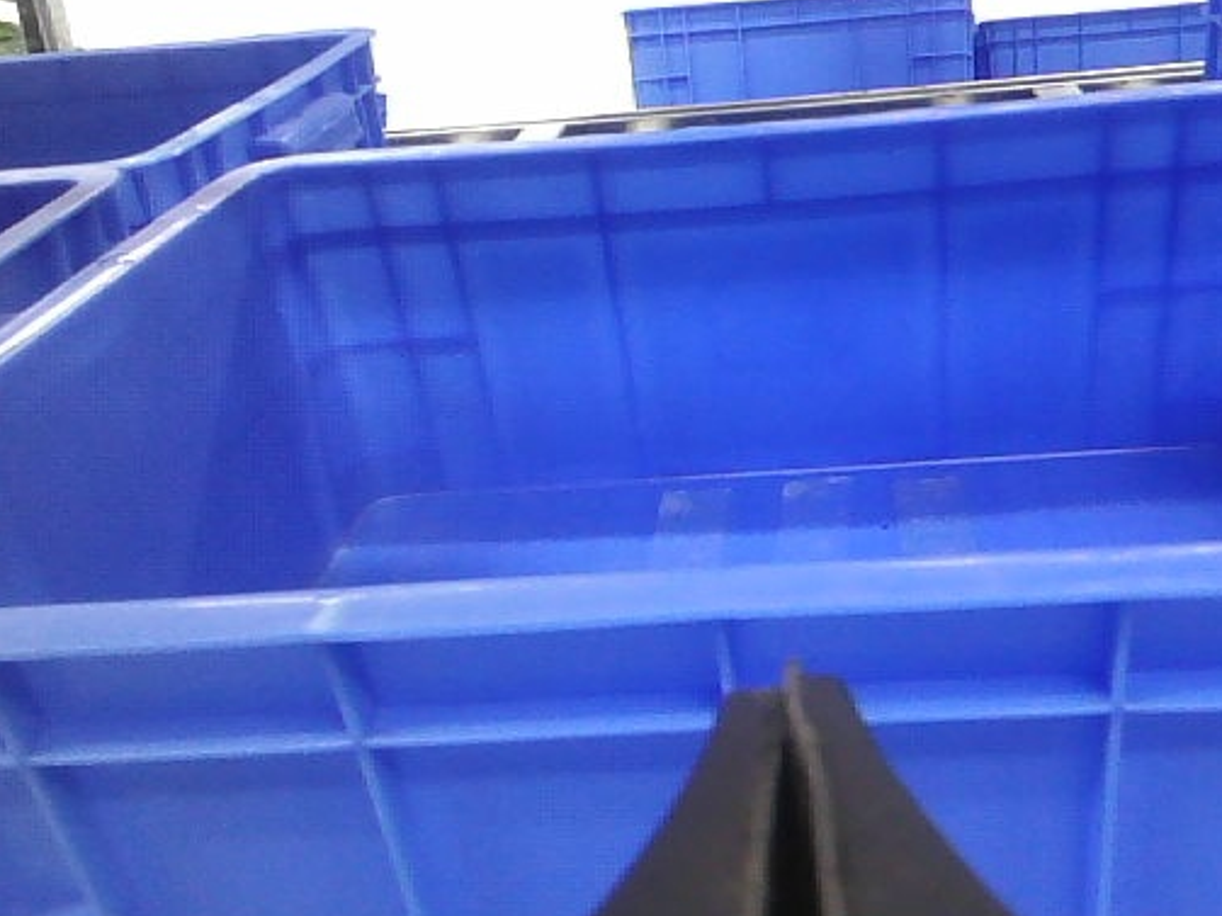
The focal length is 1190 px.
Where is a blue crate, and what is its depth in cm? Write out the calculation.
Position in the image: (844, 42)
Edges: (633, 60), (972, 30)
Apparent size = √((972 − 633)² + (60 − 30)²) = 340 px
Real size ≈ 39.5 cm
Distance from the camera = focal length × real size ÷ apparent size = 1190 × 39.5 ÷ 340 = 138.2 cm
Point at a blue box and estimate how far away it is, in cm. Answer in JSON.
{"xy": [1162, 35], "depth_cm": 164.0}
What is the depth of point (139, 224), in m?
0.492
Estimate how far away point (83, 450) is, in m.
0.350
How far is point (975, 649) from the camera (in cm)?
20.2
